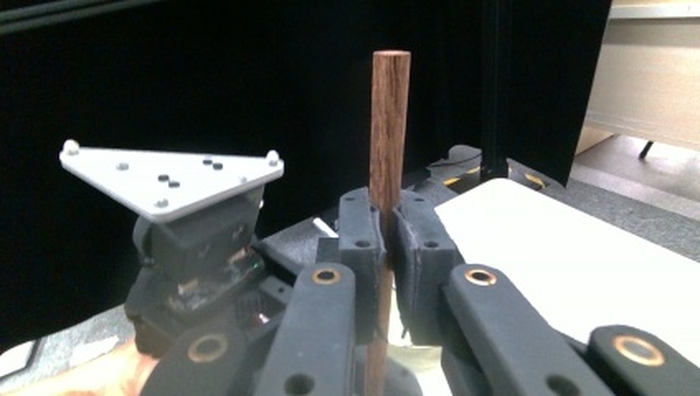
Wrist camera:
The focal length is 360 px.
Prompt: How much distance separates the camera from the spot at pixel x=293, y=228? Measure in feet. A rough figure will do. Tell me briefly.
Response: Around 5 ft.

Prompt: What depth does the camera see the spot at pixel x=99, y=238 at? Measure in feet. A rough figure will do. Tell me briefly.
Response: It's 4 ft away.

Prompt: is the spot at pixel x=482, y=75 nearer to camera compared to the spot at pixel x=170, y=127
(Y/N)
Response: N.

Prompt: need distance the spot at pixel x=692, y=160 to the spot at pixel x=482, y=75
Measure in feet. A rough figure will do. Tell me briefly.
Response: ~3 ft

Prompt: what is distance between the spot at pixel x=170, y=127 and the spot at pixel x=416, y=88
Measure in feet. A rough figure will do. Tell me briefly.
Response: Best guess: 3 ft.

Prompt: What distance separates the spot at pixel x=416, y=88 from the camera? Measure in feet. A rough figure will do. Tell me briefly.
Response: 5 ft from the camera.

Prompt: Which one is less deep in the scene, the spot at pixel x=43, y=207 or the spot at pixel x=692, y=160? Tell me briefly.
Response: The spot at pixel x=43, y=207 is in front.

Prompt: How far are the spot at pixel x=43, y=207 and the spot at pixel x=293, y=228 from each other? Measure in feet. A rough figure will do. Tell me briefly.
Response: Roughly 3 ft.

